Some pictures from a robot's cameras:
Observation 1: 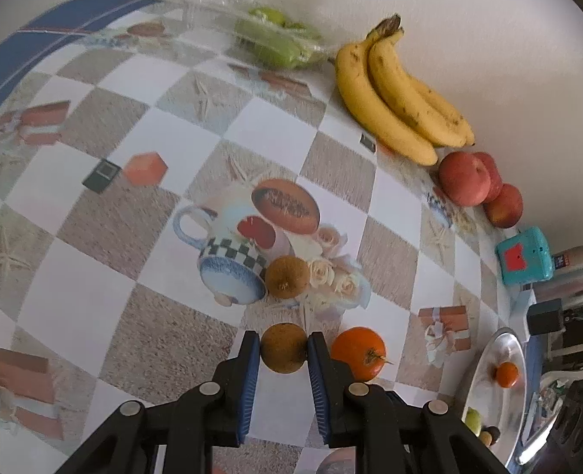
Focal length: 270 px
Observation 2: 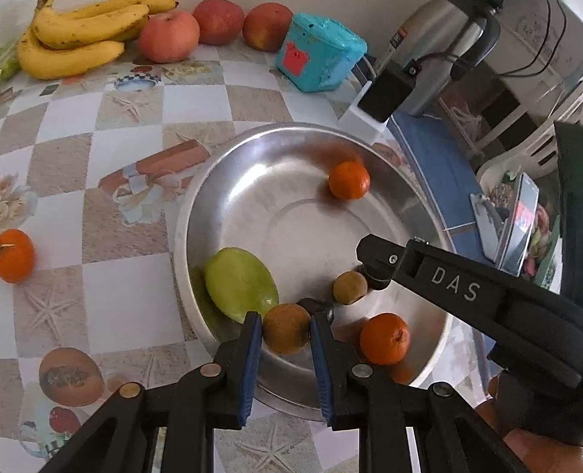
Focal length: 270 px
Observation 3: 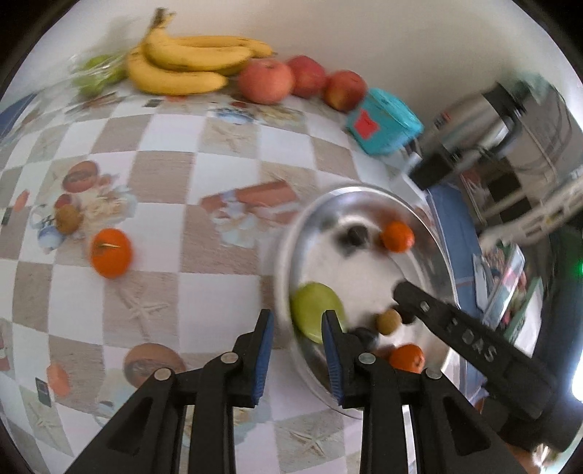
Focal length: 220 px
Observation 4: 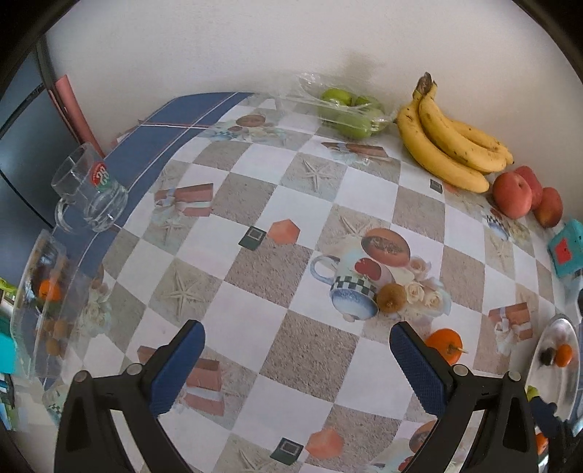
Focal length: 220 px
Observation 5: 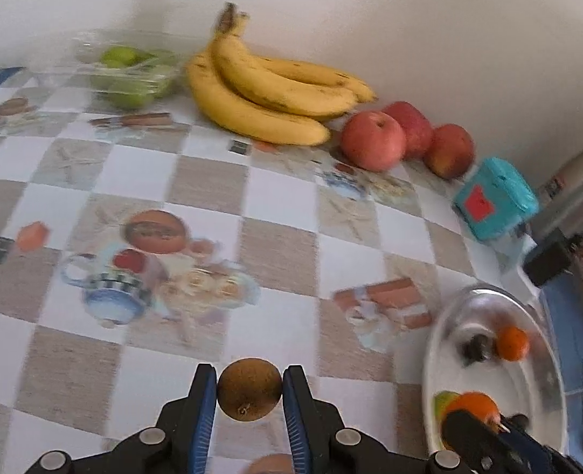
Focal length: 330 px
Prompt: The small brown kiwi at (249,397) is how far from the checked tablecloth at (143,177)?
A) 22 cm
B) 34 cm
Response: A

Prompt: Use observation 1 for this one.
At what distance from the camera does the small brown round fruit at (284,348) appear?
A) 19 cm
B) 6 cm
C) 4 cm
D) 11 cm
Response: D

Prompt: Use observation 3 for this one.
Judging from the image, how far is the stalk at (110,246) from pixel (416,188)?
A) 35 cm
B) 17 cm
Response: A

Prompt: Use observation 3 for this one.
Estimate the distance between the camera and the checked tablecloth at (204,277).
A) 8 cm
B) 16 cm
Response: B

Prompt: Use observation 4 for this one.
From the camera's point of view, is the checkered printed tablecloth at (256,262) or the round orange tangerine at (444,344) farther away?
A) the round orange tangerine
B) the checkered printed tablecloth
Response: B

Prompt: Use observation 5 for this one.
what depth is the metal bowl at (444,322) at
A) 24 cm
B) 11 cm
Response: A

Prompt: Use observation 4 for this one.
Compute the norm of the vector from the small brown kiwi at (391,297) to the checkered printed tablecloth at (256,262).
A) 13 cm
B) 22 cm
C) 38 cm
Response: A

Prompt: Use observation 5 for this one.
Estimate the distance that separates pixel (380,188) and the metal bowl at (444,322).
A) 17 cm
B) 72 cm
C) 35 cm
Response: A

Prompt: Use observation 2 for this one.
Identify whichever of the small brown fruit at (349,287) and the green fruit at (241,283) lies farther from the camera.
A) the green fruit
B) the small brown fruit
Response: B

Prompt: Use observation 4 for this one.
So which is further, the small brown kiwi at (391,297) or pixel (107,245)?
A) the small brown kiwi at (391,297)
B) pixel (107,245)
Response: B

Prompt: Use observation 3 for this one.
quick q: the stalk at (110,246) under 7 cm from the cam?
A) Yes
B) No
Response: B

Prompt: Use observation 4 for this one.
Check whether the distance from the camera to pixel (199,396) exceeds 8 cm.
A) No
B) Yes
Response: B

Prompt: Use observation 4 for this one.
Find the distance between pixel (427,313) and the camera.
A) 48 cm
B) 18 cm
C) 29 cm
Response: B

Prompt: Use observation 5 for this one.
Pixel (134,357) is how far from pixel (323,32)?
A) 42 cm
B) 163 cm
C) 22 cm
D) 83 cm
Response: A

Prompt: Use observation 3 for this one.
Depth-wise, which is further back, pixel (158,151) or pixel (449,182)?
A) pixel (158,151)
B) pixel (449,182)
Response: B

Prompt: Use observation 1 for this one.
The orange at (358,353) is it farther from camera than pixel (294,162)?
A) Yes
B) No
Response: B

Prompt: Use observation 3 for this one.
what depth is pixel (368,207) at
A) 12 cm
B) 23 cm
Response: B

